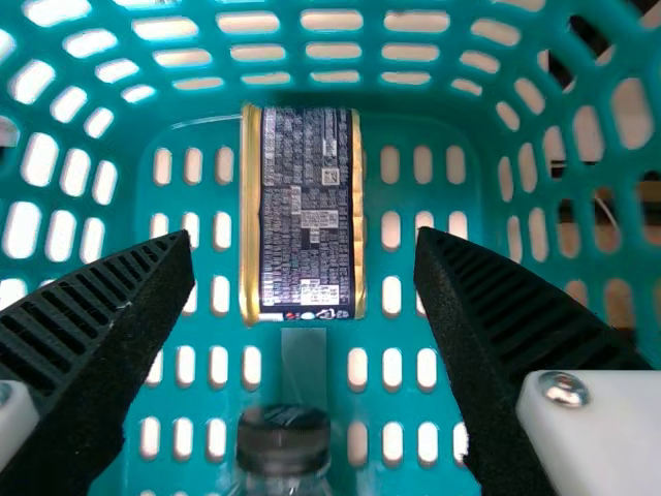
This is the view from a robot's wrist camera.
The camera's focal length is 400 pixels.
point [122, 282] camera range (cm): 10.4
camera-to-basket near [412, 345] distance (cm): 21.3
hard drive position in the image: no hard drive in this image
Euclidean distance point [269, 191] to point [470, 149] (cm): 12.1
